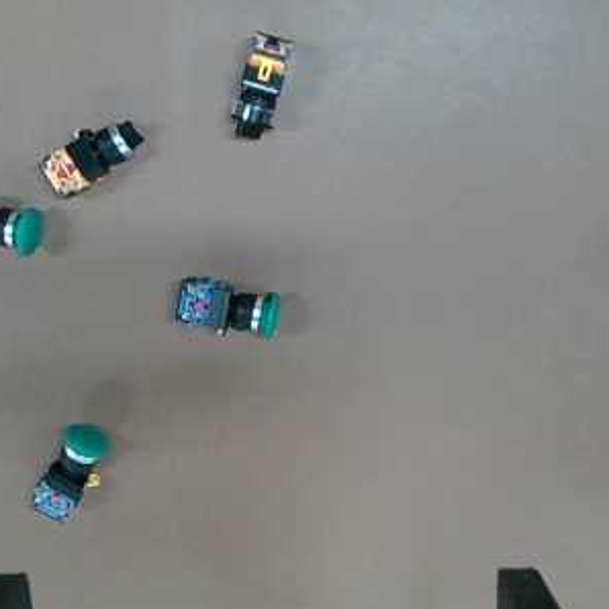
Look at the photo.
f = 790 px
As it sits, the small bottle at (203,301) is 3 centimeters tall.
